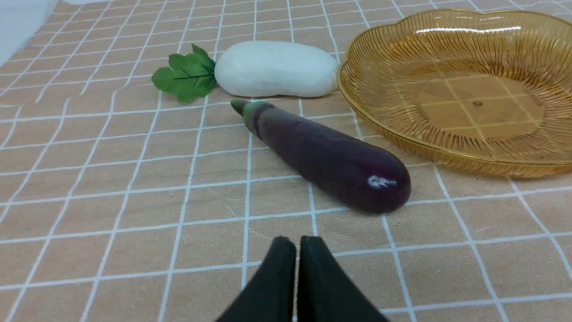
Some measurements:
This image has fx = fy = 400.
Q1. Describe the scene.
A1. A dark purple eggplant lies on a pale surface with a grid of light lines. Behind it is a white radish-like vegetable with green leaves, and to the right is a shiny amber tray or basket. The dark tips of a gripper show at the bottom edge.

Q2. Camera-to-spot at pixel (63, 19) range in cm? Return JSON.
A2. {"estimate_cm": 61.6}

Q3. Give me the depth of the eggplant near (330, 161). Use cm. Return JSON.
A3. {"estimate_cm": 25.9}

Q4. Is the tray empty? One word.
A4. Yes

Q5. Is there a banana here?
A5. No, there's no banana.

